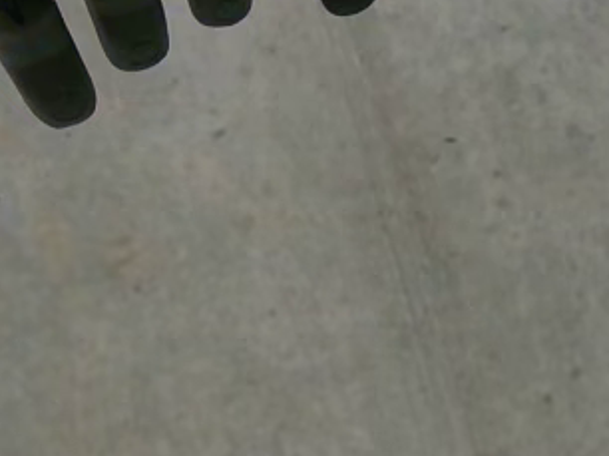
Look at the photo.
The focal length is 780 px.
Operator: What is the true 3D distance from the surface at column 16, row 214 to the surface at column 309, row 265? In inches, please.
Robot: 10.3 inches
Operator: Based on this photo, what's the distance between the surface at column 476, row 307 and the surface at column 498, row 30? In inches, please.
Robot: 10.7 inches
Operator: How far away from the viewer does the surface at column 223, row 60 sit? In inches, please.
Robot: 29.3 inches
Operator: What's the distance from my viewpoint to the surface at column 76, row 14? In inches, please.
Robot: 28.8 inches
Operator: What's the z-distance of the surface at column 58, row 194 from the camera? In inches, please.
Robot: 28.3 inches
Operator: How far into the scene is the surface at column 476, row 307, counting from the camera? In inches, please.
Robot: 29.6 inches
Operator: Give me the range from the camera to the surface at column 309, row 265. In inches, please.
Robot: 29.0 inches
